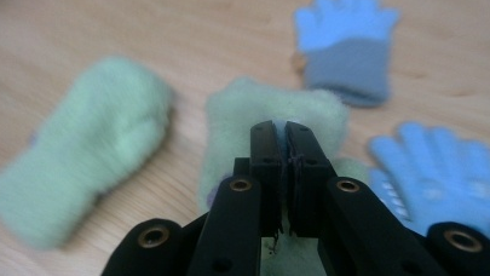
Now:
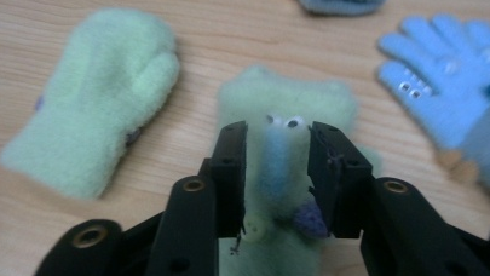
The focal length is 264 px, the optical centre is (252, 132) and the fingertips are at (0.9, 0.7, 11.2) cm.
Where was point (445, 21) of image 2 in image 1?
[444, 135]
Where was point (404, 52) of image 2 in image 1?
[392, 162]
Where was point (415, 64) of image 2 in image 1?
[398, 179]
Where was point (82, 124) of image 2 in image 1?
[59, 176]
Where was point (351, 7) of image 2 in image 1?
[351, 99]
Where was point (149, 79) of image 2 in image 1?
[132, 140]
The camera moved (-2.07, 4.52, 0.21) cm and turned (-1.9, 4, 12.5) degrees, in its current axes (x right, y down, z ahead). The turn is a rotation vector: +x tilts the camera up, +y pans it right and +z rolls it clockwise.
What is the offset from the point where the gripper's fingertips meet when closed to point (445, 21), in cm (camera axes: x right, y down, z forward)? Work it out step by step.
Match in image 1: (444, 135)
Lens distortion: small
With the camera's turn undone = (444, 135) rotated by (1.9, -4, -12.5) degrees = (413, 88)
Parallax in y = 88 - 21 = 67 px
Pixels from centre = 88 - 132 = -44 px
Depth = (focal length · move down - pixels from centre · move ahead) / parallax = (264 · 4.52 - (-44) · 0.21) / 67 = (1193.28 - (-9.24)) / 67 = 1202.52 / 67 = 17.9 cm
Right of the camera ≈ 13.3 cm
Down from the camera ≈ -7.7 cm
Offset = (right, down, depth) - fingertips = (13.3, -7.7, 17.9) - (0.9, 0.7, 11.2) = (12.4, -8.4, 6.7) cm
Is that point where the fingertips would close? no
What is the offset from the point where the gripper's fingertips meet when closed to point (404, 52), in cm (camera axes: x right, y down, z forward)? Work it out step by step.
Match in image 1: (392, 162)
Lens distortion: small
With the camera's turn undone = (392, 162) rotated by (1.9, -4, -12.5) degrees = (371, 124)
Parallax in y = 124 - 52 = 72 px
Pixels from centre = 124 - 132 = -8 px
Depth = (focal length · move down - pixels from centre · move ahead) / parallax = (264 · 4.52 - (-8) · 0.21) / 72 = (1193.28 - (-1.68)) / 72 = 1194.96 / 72 = 16.6 cm
Right of the camera = (x - centre x) · depth / focal length = (404 - 252) · 16.6 / 264 = 9.6 cm
Down from the camera = (y - centre y) · depth / focal length = (52 - 132) · 16.6 / 264 = -5.0 cm
Offset = (right, down, depth) - fingertips = (9.6, -5.0, 16.6) - (0.9, 0.7, 11.2) = (8.7, -5.7, 5.4) cm
Is that point where the fingertips would close? no
